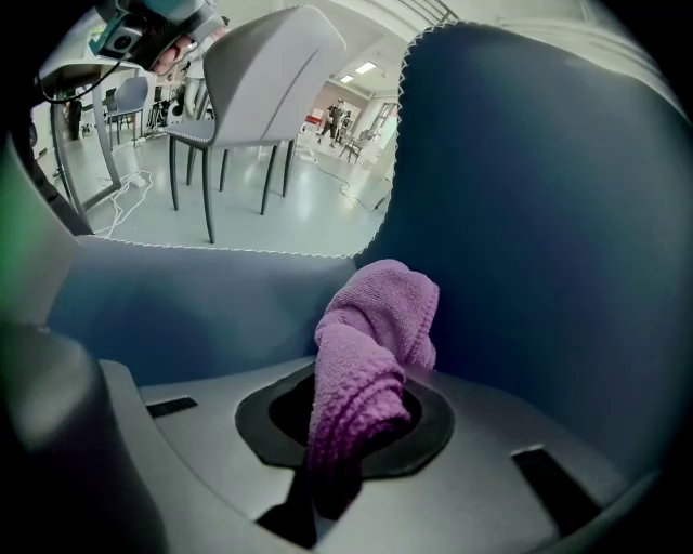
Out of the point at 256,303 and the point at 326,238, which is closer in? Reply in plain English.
The point at 256,303, it seems.

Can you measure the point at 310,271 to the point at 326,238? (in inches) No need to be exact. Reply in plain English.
About 33 inches apart.

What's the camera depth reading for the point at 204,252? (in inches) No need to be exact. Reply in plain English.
Estimated at 5 inches.

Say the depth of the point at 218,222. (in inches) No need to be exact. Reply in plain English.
It's 26 inches away.

